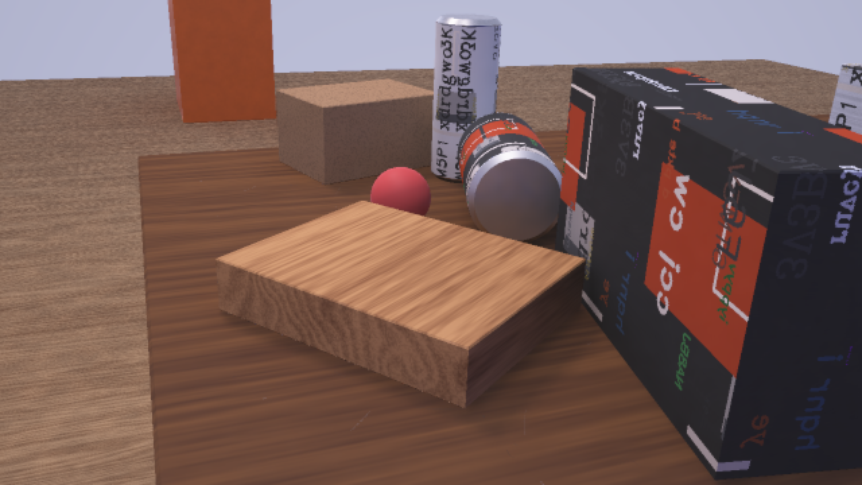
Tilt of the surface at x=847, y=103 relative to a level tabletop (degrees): 90
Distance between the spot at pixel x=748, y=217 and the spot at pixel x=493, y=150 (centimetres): 25.8
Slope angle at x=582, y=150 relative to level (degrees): 90
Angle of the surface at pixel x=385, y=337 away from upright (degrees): 0
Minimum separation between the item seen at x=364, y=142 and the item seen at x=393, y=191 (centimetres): 8.9
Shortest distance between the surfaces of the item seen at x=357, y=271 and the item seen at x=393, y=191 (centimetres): 2.2
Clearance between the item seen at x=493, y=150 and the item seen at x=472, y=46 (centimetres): 1.4
